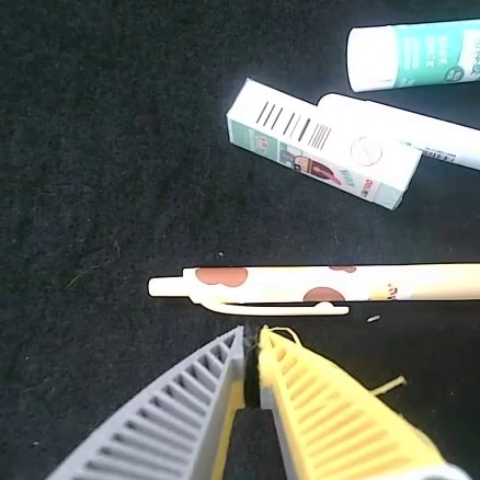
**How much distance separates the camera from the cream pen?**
about 155 millimeters

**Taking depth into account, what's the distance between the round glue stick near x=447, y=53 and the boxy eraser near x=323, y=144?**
about 57 millimeters

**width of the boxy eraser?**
about 21 millimeters

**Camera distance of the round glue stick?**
about 174 millimeters

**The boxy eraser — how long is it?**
about 63 millimeters

